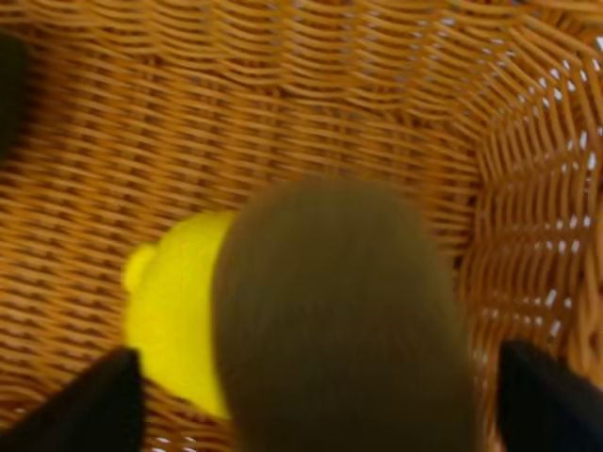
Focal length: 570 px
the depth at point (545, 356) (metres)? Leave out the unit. 0.106
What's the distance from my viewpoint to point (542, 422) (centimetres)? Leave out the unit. 9.9
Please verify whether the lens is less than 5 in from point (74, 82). no
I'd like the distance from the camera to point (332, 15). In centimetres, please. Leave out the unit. 23.2
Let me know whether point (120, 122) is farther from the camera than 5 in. yes
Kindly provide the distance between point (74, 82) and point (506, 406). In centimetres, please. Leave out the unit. 21.8
